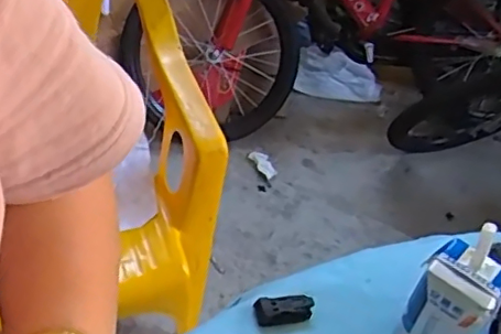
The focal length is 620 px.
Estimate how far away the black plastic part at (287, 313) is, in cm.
52.2
